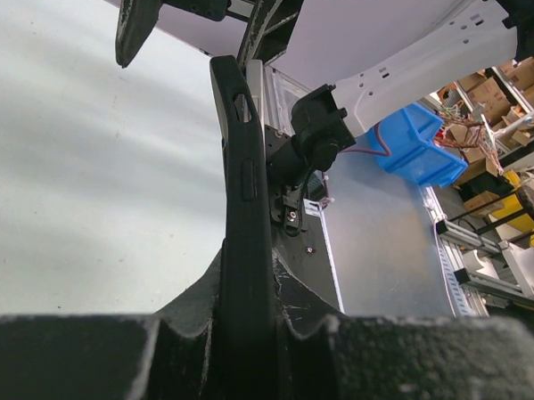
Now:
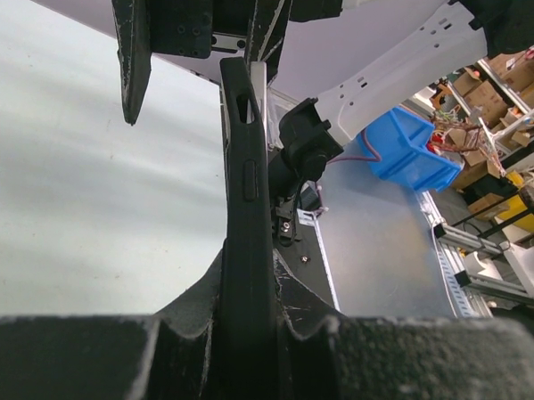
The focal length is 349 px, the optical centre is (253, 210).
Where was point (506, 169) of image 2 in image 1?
[504, 168]
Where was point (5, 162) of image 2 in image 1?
[6, 134]
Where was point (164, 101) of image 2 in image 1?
[172, 77]
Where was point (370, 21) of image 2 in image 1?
[388, 8]
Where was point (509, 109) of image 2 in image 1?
[512, 107]
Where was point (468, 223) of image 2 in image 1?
[463, 219]
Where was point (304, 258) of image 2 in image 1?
[309, 249]
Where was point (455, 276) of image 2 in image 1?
[455, 273]
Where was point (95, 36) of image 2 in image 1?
[102, 6]
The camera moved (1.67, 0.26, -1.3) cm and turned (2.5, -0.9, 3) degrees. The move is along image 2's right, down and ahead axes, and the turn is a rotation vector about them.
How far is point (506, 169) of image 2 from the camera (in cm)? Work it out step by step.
In image 1: (504, 168)
Lens distortion: small
Without the rotation = (504, 168) rotated by (-2.5, 0.9, -3) degrees = (509, 170)
Disparity in x = 509 - 506 = 3 px, too small to triangulate
Depth ≈ 403.7 cm
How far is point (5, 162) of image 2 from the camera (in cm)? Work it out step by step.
In image 1: (6, 134)
Lens distortion: small
Without the rotation = (6, 134) rotated by (-2.5, 0.9, -3) degrees = (13, 163)
Disparity in x = 13 - 5 = 8 px, too small to triangulate
Depth ≈ 35.3 cm
